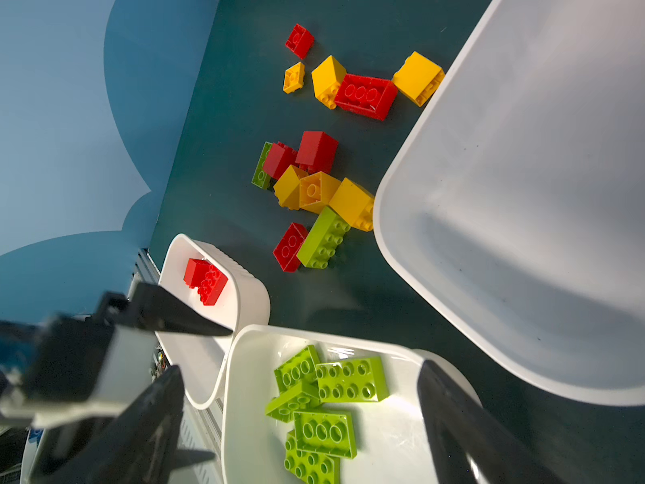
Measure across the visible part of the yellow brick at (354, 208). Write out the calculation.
Physical span ≈ 3.3 cm
Endpoints: (346, 221), (366, 191)
Span in the image = √((366 - 346)² + (221 - 191)²) = 36 px
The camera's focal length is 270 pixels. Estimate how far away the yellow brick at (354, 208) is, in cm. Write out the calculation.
Depth = focal length · physical span / span in the image = 270 · 3.3 / 36 = 24.8 cm
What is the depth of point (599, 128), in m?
0.174
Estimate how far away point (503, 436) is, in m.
0.063
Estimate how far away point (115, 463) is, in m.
0.062
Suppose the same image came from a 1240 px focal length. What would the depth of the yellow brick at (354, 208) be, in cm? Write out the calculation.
Depth = focal length · physical span / span in the image = 1240 · 3.3 / 36 = 113.7 cm
